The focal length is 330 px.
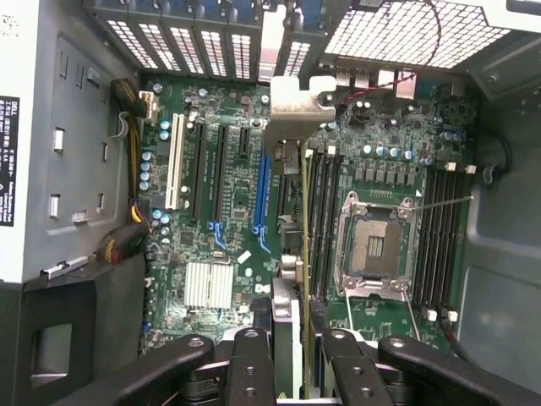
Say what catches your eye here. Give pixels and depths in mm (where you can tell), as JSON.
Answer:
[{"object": "gpu", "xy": [288, 309]}, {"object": "motherboard", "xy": [211, 211], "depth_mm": 310}, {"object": "CPU socket", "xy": [375, 246], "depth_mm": 324}]

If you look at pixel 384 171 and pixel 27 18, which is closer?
pixel 27 18

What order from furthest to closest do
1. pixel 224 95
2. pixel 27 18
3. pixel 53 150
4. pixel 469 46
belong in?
pixel 224 95
pixel 469 46
pixel 53 150
pixel 27 18

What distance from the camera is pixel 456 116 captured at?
0.326m

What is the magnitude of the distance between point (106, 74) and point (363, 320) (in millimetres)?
311

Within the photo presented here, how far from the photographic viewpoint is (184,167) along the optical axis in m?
0.311

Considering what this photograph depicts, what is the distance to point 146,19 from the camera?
20.5 centimetres

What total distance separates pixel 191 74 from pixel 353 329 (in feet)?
0.944

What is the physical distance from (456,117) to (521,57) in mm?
99

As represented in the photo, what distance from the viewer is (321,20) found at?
0.669 feet

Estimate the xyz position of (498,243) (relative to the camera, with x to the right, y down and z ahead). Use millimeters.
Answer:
(203, 32, 292)

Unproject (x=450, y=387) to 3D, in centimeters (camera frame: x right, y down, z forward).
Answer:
(4.7, 4.7, 8.5)

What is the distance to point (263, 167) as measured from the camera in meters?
0.311

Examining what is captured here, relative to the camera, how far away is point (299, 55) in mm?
241

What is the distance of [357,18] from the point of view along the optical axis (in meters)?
0.220

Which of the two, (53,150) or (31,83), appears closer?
(31,83)

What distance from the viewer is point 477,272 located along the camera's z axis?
0.312 m

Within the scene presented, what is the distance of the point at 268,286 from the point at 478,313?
0.197 metres
